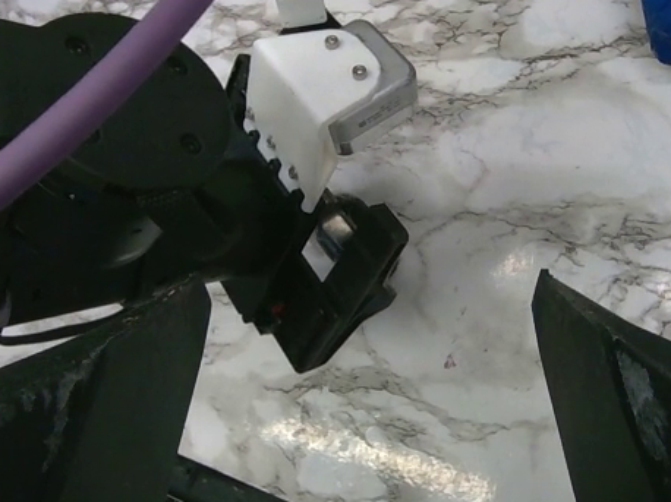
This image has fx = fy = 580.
**Question:** Where along the depth axis is the point at x=245, y=180, counting from the camera (mm)? Roughly is fine.
**Answer:** 256

**Question:** What's the range from the camera to the point at x=176, y=426 (mm)? Roughly is fine.
**Answer:** 133

**Question:** Distance between the point at x=38, y=359 and the point at x=469, y=138 please
Answer in mm. Roughly is fine.
**Answer:** 305

**Question:** Find the distance between the point at x=245, y=180 and the point at x=454, y=6. Answer in mm. Roughly is fine.
**Answer:** 219

**Question:** which one closer to camera, the point at x=454, y=6 or the point at x=38, y=359?
**Answer:** point at x=38, y=359

